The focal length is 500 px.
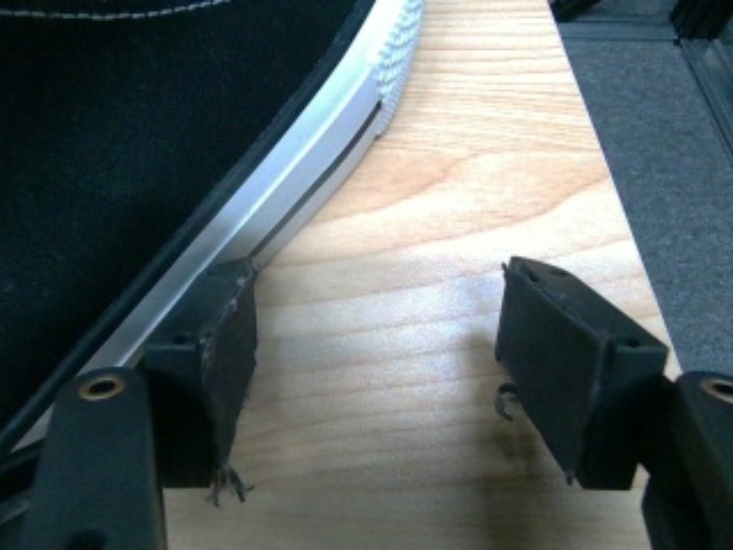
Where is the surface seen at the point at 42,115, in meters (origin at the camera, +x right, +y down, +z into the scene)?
(-0.047, -0.023, 0.069)

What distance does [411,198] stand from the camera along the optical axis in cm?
13.1

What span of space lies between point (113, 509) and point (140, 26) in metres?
0.070

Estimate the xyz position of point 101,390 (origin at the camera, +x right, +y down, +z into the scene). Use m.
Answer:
(-0.035, 0.015, 0.063)

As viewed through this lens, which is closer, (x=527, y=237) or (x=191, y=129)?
(x=191, y=129)

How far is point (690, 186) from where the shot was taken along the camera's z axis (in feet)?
3.160

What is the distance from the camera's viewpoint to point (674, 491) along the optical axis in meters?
0.065

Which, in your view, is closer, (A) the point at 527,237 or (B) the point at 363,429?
(B) the point at 363,429

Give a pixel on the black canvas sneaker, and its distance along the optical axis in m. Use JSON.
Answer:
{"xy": [62, 195], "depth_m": 0.076}

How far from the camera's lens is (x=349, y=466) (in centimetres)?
9.8

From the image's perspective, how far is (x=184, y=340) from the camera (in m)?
0.066

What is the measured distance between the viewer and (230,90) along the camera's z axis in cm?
9.4

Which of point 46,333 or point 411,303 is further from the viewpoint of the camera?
point 411,303

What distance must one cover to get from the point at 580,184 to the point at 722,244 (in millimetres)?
947

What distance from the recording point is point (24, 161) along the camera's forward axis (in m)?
0.069

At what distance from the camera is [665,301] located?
2.746 ft

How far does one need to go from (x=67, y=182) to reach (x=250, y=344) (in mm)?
41

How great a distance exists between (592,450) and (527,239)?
65 mm
